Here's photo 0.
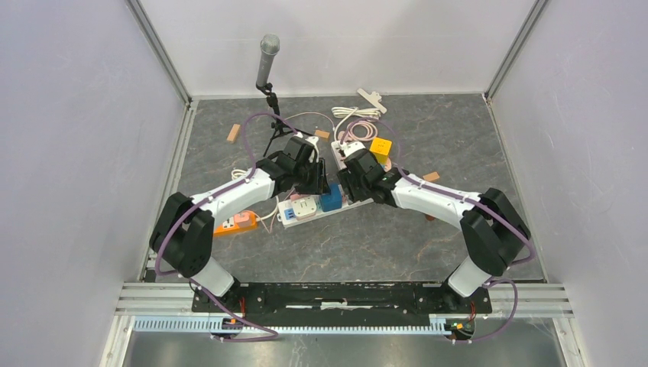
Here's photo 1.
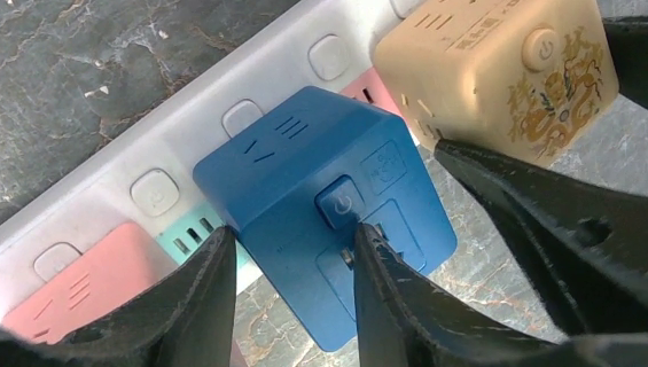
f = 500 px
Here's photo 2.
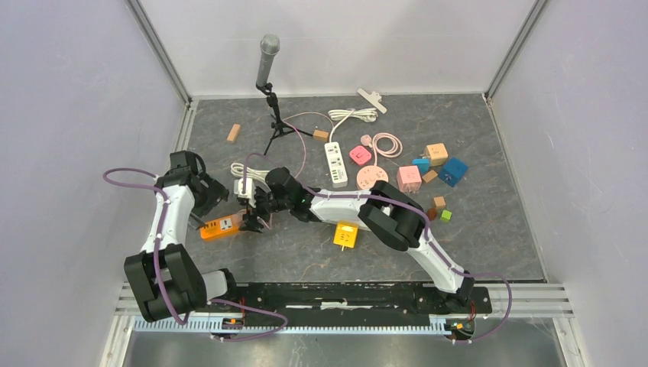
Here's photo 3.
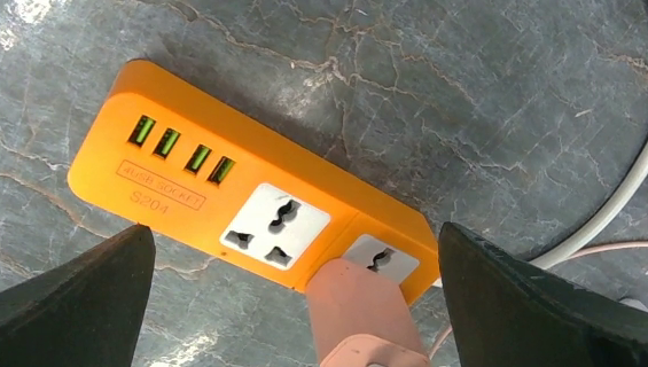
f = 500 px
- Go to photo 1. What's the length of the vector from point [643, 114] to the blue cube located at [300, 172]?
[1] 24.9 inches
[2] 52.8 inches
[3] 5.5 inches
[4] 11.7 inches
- 4
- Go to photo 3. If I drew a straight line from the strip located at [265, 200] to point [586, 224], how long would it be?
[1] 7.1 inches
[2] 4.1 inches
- 1
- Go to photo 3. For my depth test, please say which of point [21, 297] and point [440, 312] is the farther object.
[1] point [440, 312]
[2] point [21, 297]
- 1
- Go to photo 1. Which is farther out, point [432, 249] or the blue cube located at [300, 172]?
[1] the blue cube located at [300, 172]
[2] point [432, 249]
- 2
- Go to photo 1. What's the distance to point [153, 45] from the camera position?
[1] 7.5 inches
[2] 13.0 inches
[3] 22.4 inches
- 1
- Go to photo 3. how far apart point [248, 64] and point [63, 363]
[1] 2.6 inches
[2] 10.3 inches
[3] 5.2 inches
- 3
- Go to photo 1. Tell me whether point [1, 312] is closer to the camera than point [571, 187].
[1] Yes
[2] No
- 2
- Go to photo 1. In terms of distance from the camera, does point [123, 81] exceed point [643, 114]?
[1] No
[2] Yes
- 1
